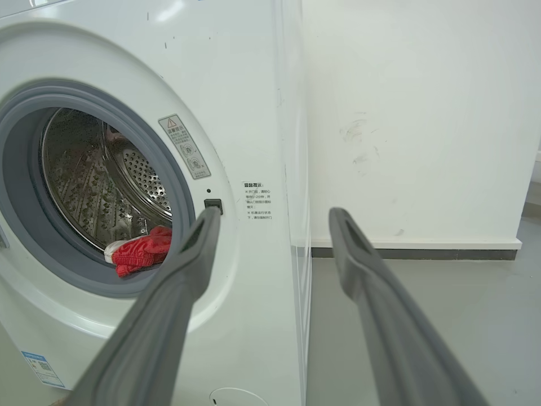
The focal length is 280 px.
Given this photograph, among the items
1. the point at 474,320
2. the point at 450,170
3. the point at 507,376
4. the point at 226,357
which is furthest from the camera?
the point at 450,170

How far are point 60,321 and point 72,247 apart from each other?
135 mm

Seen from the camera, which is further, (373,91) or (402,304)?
(373,91)

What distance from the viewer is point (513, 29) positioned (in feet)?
2.265

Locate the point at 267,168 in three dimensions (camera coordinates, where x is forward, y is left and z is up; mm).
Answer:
(309, 3, 39)

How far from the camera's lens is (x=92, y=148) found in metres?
0.725

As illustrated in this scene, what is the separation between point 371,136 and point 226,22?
2.301 ft

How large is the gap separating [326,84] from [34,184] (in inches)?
29.70

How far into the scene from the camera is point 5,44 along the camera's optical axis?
31.9 centimetres

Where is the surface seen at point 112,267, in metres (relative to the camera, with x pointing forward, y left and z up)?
(0.520, 0.296, -0.121)

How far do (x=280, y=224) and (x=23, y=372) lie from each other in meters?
0.854

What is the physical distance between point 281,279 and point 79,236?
433 millimetres

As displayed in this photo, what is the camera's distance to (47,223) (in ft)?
1.629

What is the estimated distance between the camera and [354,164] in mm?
905

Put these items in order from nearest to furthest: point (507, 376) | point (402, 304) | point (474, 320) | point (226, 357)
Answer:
point (402, 304) → point (226, 357) → point (507, 376) → point (474, 320)

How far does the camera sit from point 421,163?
86.1cm

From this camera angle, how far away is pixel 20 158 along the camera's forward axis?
17.04 inches

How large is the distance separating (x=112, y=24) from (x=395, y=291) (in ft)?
1.137

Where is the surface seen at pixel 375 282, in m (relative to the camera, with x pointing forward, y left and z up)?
(0.077, -0.029, -0.022)

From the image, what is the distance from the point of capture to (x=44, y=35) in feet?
1.001

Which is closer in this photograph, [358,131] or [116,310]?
[116,310]

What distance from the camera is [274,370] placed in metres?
0.451

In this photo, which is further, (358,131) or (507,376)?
(358,131)
